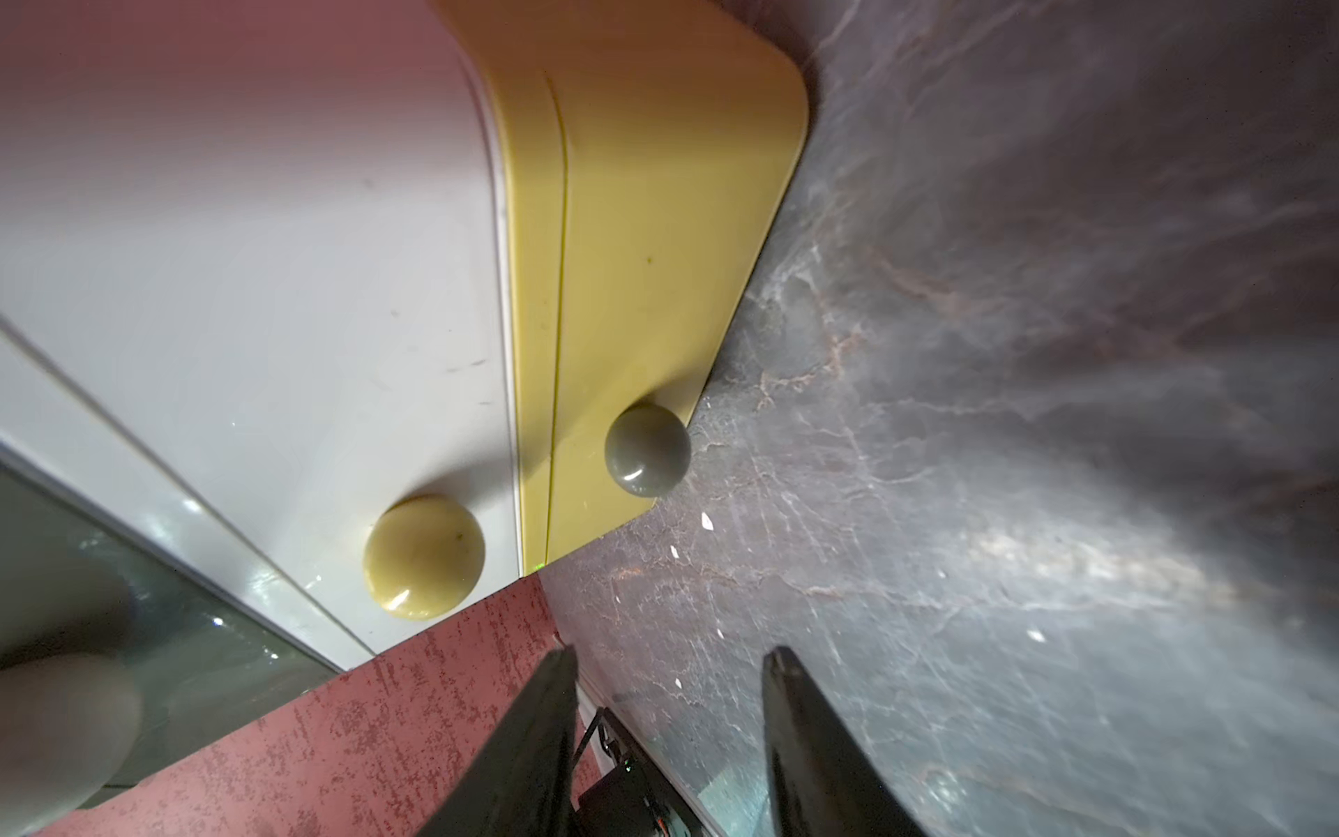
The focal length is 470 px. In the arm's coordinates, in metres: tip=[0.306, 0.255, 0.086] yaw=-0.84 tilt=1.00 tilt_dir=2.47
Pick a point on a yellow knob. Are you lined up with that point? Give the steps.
Yellow knob: at (425, 557)
Going straight down, the gripper lands at: (887, 522)
Error right in the image ≈ -0.051 m
Error up in the image ≈ 0.005 m (as if seen from straight overhead; perspective puts the point's pixel below the landing spot)
Image right, in the arm's axes = (cos(yaw), sin(yaw)) = (cos(-0.84), sin(-0.84)) = (0.667, -0.745)
Image up, in the arm's axes = (-sin(yaw), cos(yaw)) = (0.745, 0.667)
Move = error right × image right + error up × image up = -0.051 × (0.667, -0.745) + 0.005 × (0.745, 0.667) = (-0.030, 0.041) m
Goal = tip + move = (0.306, 0.255) + (-0.030, 0.041) = (0.276, 0.296) m
Length of the move = √((-0.030)² + 0.041²) = 0.051 m
Lined up (within 0.02 m)? 0.051 ≥ 0.02, so no
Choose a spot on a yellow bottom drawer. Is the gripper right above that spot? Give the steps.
Yellow bottom drawer: at (651, 217)
Going straight down, the gripper lands at: (887, 522)
Error right in the image ≈ -0.044 m
Error up in the image ≈ 0.071 m
Image right, in the arm's axes = (cos(yaw), sin(yaw)) = (cos(-0.84), sin(-0.84)) = (0.667, -0.745)
Image up, in the arm's axes = (-sin(yaw), cos(yaw)) = (0.745, 0.667)
Move = error right × image right + error up × image up = -0.044 × (0.667, -0.745) + 0.071 × (0.745, 0.667) = (0.024, 0.080) m
Goal = tip + move = (0.306, 0.255) + (0.024, 0.080) = (0.330, 0.335) m
Length of the move = √(0.024² + 0.080²) = 0.084 m
Lined up (within 0.02 m)? 0.084 ≥ 0.02, so no
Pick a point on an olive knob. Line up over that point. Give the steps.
Olive knob: at (648, 450)
Going straight down, the gripper lands at: (887, 522)
Error right in the image ≈ -0.055 m
Error up in the image ≈ 0.003 m
Image right, in the arm's axes = (cos(yaw), sin(yaw)) = (cos(-0.84), sin(-0.84)) = (0.667, -0.745)
Image up, in the arm's axes = (-sin(yaw), cos(yaw)) = (0.745, 0.667)
Move = error right × image right + error up × image up = -0.055 × (0.667, -0.745) + 0.003 × (0.745, 0.667) = (-0.034, 0.043) m
Goal = tip + move = (0.306, 0.255) + (-0.034, 0.043) = (0.272, 0.298) m
Length of the move = √((-0.034)² + 0.043²) = 0.055 m
Lined up before moving (within 0.02 m)? 0.055 ≥ 0.02, so no
